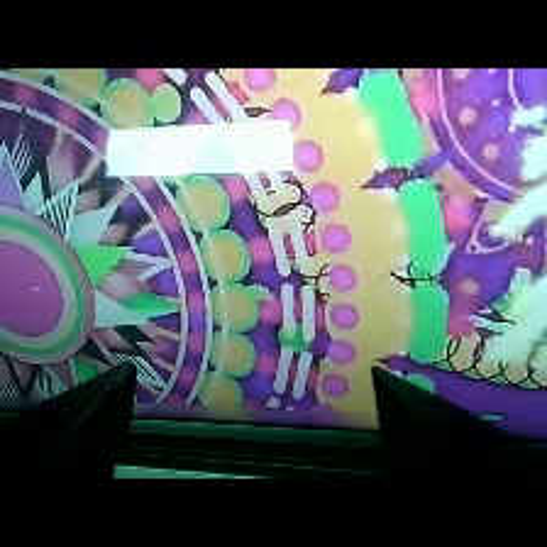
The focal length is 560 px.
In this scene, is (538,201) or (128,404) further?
(538,201)

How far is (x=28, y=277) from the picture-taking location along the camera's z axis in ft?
1.362

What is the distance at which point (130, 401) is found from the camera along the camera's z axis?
0.163 m

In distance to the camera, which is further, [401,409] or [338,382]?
[338,382]

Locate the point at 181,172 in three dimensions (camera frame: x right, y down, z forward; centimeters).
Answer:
(-3.5, -8.3, 34.9)

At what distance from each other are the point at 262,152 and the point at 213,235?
0.063 meters

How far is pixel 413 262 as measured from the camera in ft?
1.097

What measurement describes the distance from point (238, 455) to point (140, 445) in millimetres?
82

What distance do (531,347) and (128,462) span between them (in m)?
0.313

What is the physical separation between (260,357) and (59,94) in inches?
8.46

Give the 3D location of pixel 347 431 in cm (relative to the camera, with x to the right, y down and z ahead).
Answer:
(7.8, 9.0, 39.6)

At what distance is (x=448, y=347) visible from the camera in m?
0.351

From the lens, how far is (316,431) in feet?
1.319

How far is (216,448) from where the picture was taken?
43.4cm

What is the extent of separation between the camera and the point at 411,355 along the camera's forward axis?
360mm

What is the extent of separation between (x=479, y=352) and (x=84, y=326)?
0.903 feet

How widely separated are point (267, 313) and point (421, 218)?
11.5cm

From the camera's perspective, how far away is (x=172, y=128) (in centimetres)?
33.9

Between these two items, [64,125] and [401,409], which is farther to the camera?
[64,125]

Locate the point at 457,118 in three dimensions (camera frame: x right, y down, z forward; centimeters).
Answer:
(11.6, -9.8, 29.5)

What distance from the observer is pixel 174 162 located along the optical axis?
0.348 m
